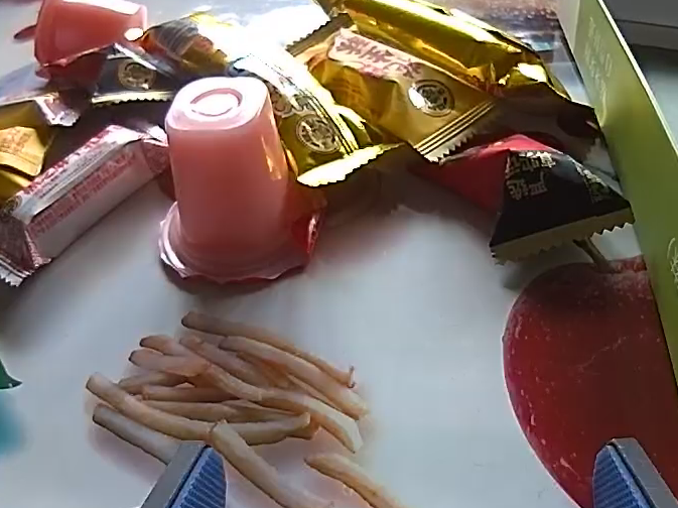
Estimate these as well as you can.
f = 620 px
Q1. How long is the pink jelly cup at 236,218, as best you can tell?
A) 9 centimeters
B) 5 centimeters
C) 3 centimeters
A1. B

